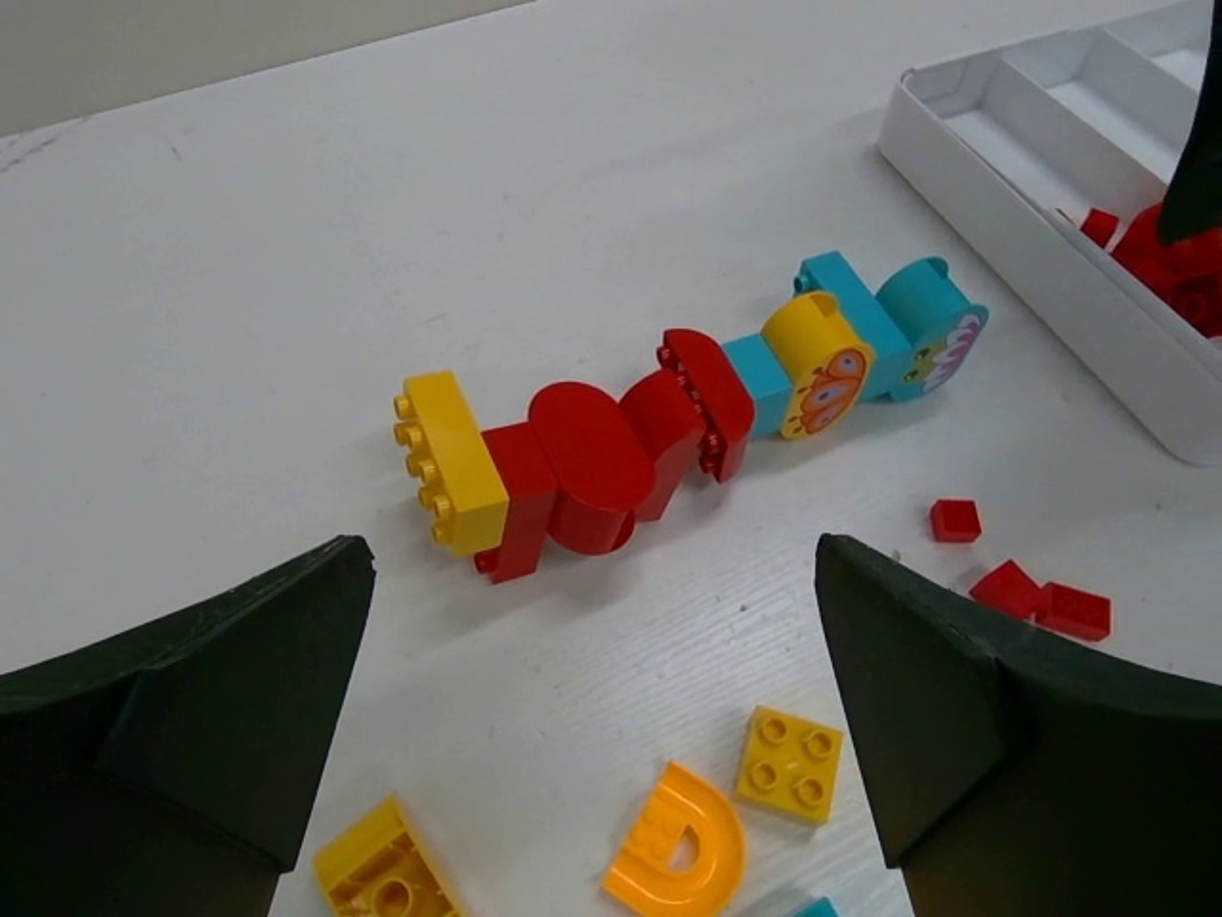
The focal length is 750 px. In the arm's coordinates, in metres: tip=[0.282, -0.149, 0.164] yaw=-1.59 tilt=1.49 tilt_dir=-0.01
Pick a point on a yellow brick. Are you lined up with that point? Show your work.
Yellow brick: at (464, 491)
Spot straight below the gripper: (608, 747)
Offset right in the image ≈ -0.047 m
Offset up in the image ≈ 0.066 m
Image right, in the arm's axes = (cos(yaw), sin(yaw)) = (cos(-1.59), sin(-1.59)) = (-0.019, -1.000)
Image up, in the arm's axes = (-sin(yaw), cos(yaw)) = (1.000, -0.019)
Move = offset right · image right + offset up · image up = -0.047 · (-0.019, -1.000) + 0.066 · (1.000, -0.019) = (0.067, 0.046) m
New position = tip + move = (0.282, -0.149) + (0.067, 0.046) = (0.349, -0.103) m
Length of the move = √(0.067² + 0.046²) = 0.081 m
Lined up (within 0.02 m)? 0.081 ≥ 0.02, so no
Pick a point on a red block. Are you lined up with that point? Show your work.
Red block: at (527, 478)
Spot straight below the gripper: (608, 747)
Offset right in the image ≈ -0.027 m
Offset up in the image ≈ 0.075 m
Image right, in the arm's axes = (cos(yaw), sin(yaw)) = (cos(-1.59), sin(-1.59)) = (-0.019, -1.000)
Image up, in the arm's axes = (-sin(yaw), cos(yaw)) = (1.000, -0.019)
Move = offset right · image right + offset up · image up = -0.027 · (-0.019, -1.000) + 0.075 · (1.000, -0.019) = (0.076, 0.026) m
New position = tip + move = (0.282, -0.149) + (0.076, 0.026) = (0.358, -0.123) m
Length of the move = √(0.076² + 0.026²) = 0.080 m
Lined up (within 0.02 m)? 0.080 ≥ 0.02, so no
